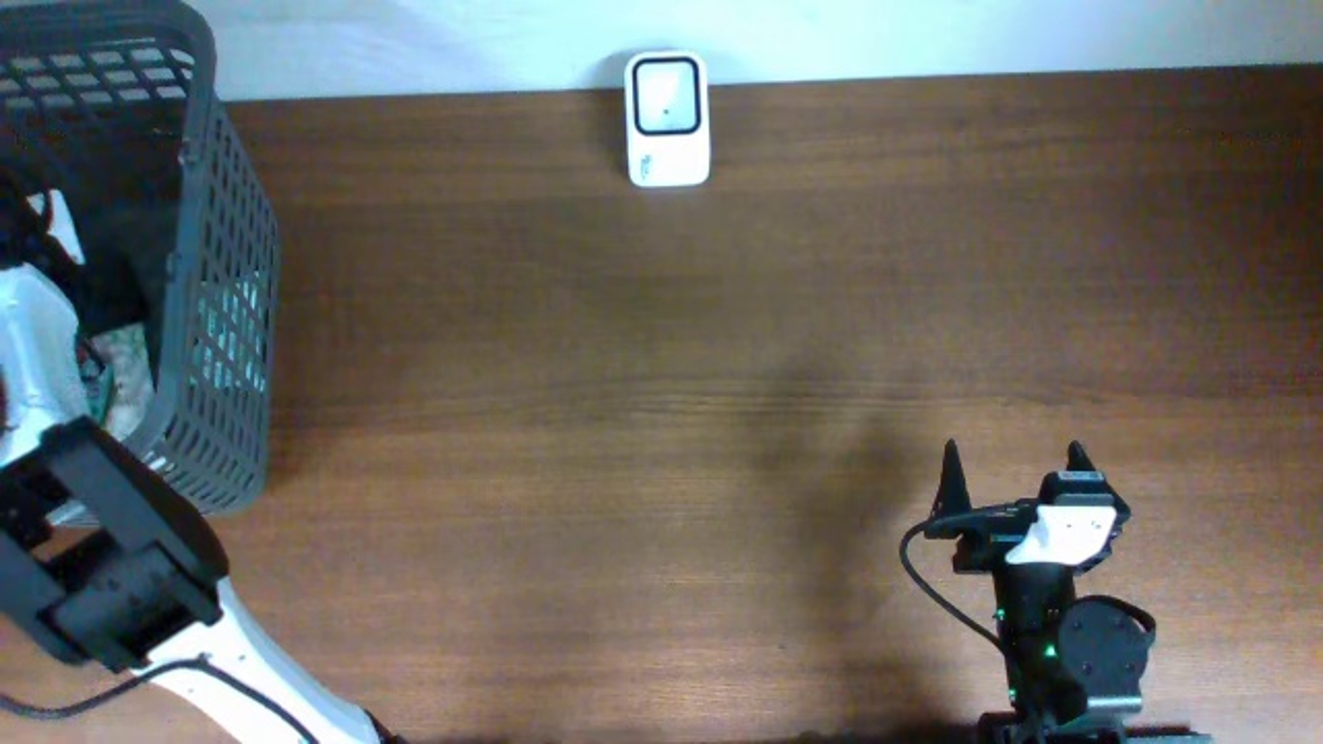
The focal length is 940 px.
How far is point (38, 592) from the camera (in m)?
0.50
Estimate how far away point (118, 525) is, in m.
0.50
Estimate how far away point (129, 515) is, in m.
0.51
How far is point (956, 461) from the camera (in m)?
0.75
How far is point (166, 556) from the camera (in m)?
0.52
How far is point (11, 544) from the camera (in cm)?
48.6
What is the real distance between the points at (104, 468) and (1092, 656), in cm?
58.7
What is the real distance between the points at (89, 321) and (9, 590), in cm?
35.8
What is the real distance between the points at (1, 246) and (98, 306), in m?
0.17
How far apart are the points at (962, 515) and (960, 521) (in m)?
0.005
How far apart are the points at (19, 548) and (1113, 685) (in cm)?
63.0
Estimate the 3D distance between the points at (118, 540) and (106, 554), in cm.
2.0
